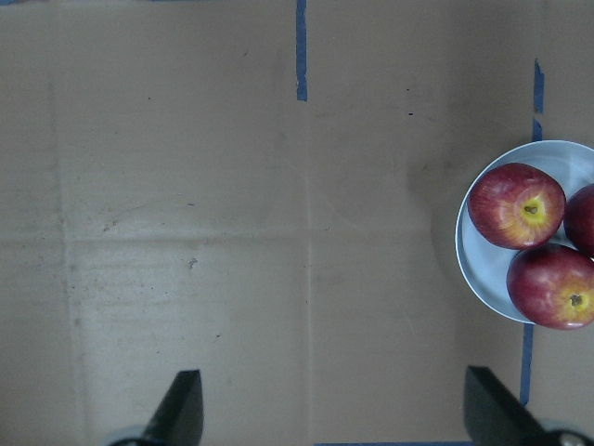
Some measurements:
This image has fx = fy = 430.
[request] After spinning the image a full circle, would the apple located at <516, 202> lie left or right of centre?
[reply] right
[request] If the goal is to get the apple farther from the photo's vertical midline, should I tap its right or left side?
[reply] left
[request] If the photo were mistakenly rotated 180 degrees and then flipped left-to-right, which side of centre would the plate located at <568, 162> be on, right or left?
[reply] right
